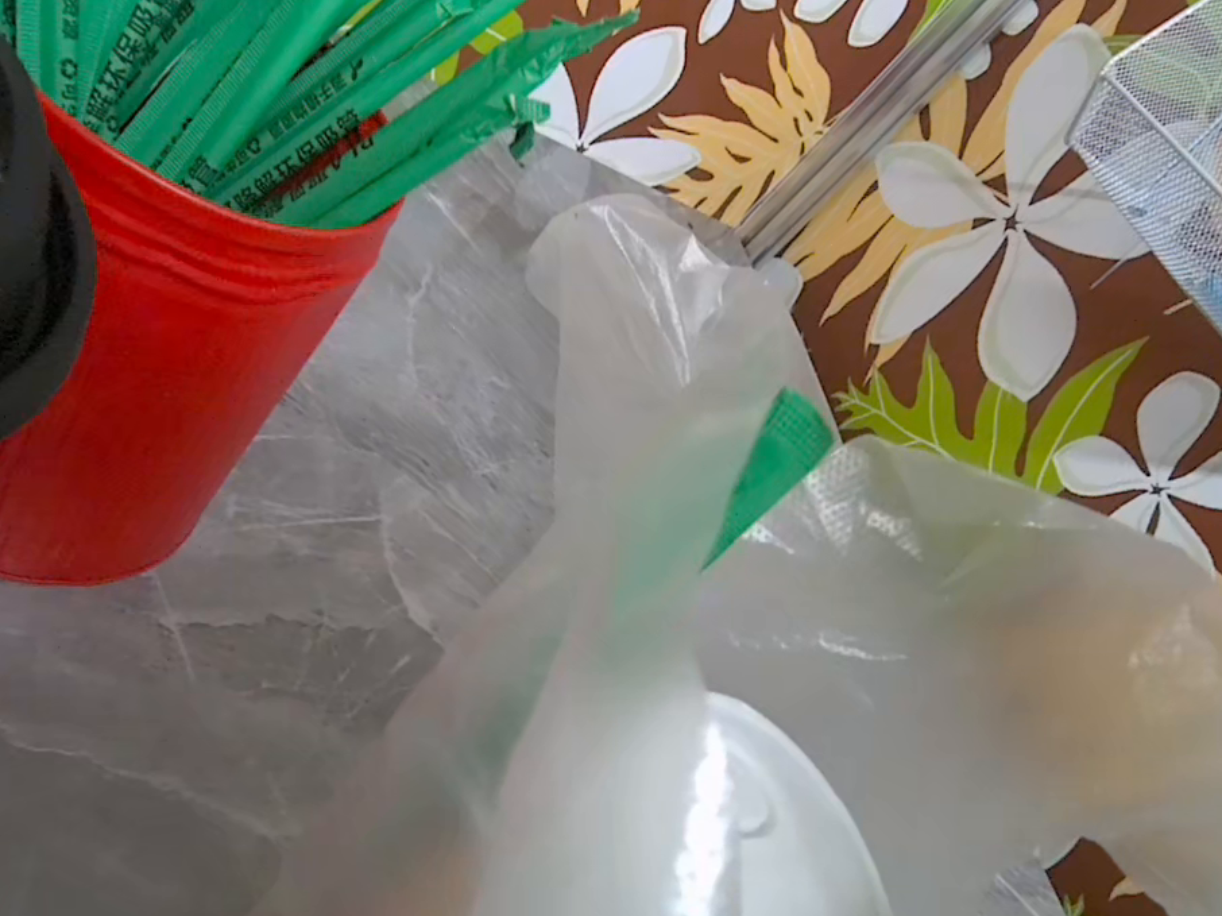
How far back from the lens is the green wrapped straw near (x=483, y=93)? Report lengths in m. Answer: About 0.222 m
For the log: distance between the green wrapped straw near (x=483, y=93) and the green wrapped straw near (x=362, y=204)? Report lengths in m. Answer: About 0.041 m
